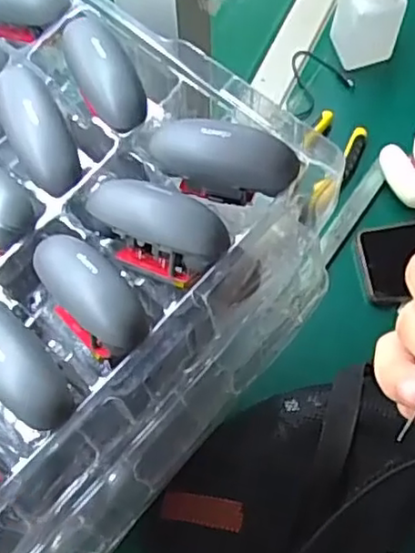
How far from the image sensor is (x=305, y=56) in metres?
0.73

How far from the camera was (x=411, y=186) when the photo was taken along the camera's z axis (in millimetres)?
652

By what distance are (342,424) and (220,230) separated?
29.3 cm

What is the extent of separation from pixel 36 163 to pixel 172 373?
0.357 feet

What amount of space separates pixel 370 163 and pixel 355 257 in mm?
105

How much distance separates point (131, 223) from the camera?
273 millimetres

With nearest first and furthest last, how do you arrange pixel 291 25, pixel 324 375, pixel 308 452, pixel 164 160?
pixel 164 160 → pixel 308 452 → pixel 324 375 → pixel 291 25

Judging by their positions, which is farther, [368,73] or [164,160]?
[368,73]

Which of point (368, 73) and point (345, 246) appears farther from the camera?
point (368, 73)

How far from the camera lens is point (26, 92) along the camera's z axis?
0.29 m

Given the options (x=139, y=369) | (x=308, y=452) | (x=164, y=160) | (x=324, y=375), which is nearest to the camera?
(x=139, y=369)

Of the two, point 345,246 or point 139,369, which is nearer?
point 139,369

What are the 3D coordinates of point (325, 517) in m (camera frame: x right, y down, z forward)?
(0.089, 0.182, 0.485)

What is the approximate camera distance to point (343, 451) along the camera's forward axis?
0.50 meters

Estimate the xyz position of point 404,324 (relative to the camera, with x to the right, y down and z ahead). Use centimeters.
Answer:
(7.4, 1.9, 25.0)

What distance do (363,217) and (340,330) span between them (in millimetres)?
120

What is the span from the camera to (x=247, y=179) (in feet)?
0.91

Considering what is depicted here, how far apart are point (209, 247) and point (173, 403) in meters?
0.07

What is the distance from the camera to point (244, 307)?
31.0cm

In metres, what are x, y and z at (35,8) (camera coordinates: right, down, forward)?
(-0.082, -0.127, 0.315)

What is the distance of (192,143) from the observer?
0.927ft

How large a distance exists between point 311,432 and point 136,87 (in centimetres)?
32.7

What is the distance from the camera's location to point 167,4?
0.34 meters
